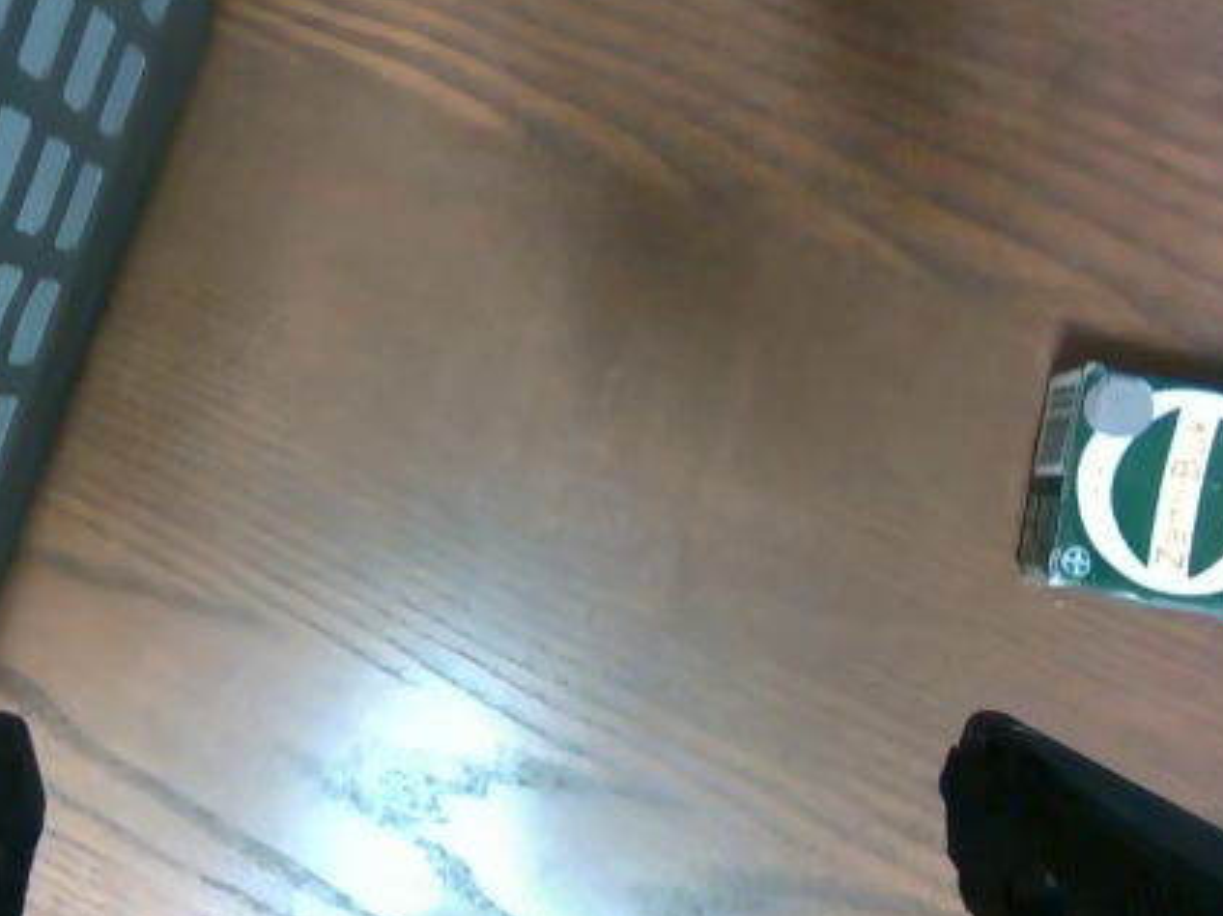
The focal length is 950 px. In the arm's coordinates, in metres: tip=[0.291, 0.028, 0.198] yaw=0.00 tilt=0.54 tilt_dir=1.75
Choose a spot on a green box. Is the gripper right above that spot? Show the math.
Green box: pixel (1175, 459)
Spot straight below the gripper: (546, 595)
Offset right in the picture ~ 0.174 m
Offset up in the picture ~ 0.043 m
Picture right, in the arm's axes = (cos(yaw), sin(yaw)) = (cos(0.00), sin(0.00)) = (1.000, 0.000)
Picture up, in the arm's axes = (-sin(yaw), cos(yaw)) = (0.000, 1.000)
Move = offset right * picture right + offset up * picture up = 0.174 * (1.000, 0.000) + 0.043 * (0.000, 1.000) = (0.174, 0.043) m
Target = tip + move = (0.291, 0.028) + (0.174, 0.043) = (0.465, 0.071) m
Distance to move = sqrt(0.174**2 + 0.043**2) = 0.179 m
Lined up (within 0.02 m)? 0.179 >= 0.02, so no
